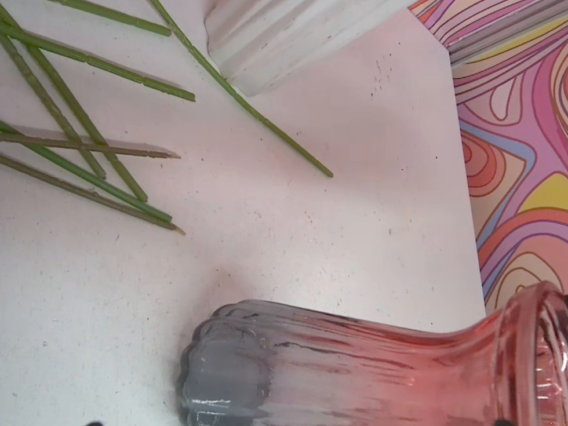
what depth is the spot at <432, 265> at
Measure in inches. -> around 22.3 in
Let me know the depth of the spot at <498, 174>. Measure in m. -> around 0.759 m
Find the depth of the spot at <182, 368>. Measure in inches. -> around 10.3 in
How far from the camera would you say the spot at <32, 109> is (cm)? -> around 23.1 cm
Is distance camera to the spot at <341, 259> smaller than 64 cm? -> yes
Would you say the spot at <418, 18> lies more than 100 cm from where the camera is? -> no
